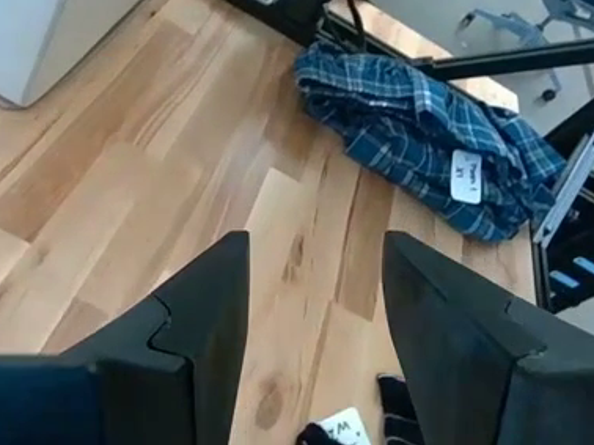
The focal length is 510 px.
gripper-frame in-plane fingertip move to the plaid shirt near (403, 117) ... Right 115 mm; down 69 mm
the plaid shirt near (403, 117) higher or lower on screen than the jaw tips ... Higher
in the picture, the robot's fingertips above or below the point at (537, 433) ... Above
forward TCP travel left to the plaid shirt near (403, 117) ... 395 mm
